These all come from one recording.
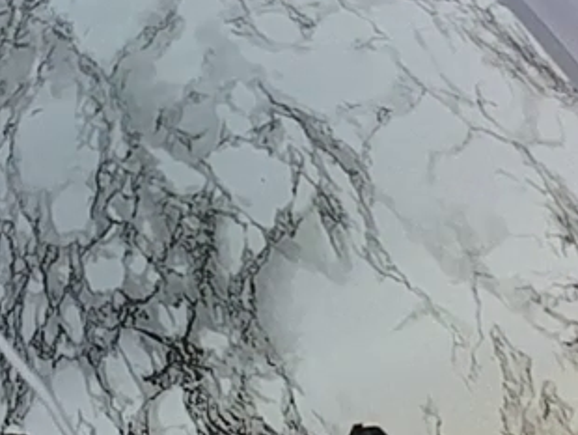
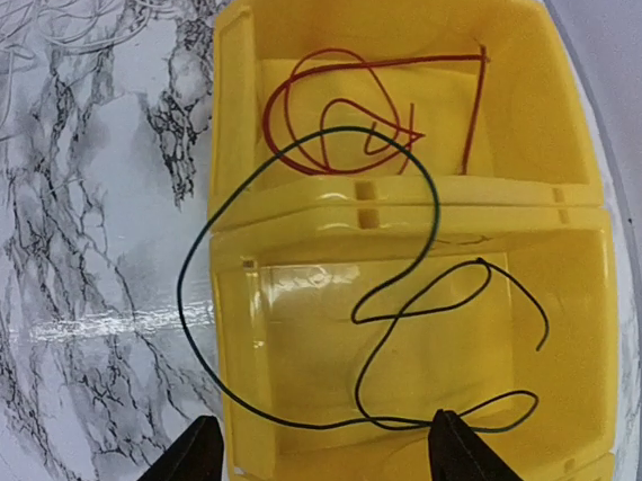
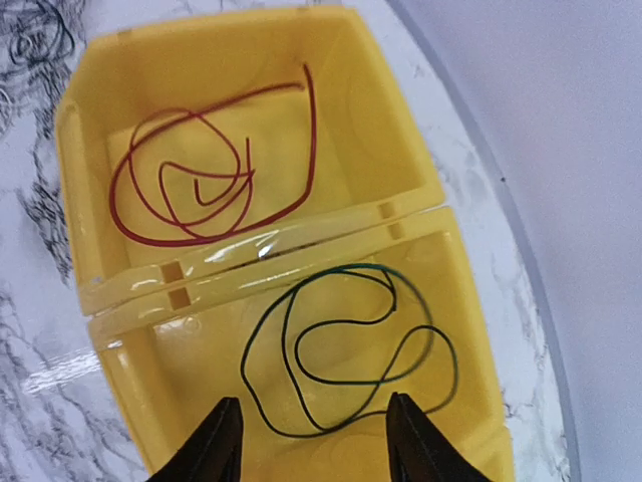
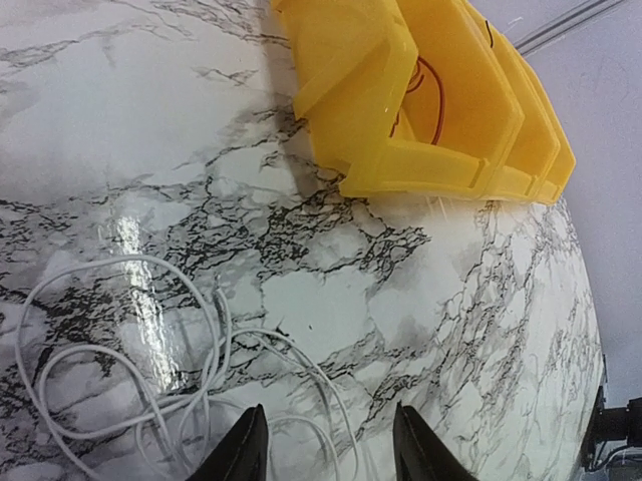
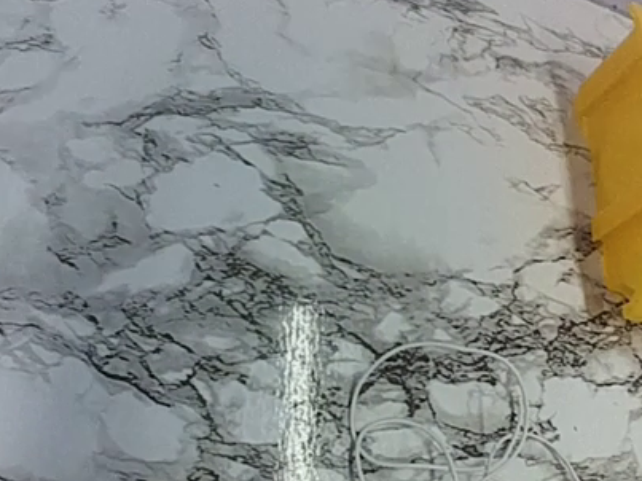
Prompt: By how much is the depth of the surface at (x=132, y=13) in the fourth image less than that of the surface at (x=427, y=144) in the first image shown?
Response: 261 millimeters

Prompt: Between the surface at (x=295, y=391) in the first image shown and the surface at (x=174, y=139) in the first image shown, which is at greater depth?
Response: the surface at (x=174, y=139) in the first image shown

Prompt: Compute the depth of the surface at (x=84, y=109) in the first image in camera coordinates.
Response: 378 millimeters

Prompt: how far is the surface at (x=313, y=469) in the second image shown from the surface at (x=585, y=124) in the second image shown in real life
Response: 213 millimeters

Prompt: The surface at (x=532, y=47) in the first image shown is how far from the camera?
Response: 439 millimeters

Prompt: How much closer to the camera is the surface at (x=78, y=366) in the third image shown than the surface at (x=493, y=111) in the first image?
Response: 245 millimeters

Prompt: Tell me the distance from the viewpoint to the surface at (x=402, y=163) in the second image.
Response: 211 millimeters

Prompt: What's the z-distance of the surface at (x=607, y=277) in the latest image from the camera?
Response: 260 millimeters

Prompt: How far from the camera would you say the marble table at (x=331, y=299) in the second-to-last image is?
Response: 155 millimeters

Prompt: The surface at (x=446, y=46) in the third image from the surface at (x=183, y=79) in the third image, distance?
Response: 251 millimeters

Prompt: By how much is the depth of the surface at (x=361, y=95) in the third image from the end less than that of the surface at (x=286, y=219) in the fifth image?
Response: 65 millimeters

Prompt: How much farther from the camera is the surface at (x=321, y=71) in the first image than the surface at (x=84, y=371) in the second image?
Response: 240 millimeters

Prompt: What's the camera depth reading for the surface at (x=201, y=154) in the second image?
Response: 198 millimeters

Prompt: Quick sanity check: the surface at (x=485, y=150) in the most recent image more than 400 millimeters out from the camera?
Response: no

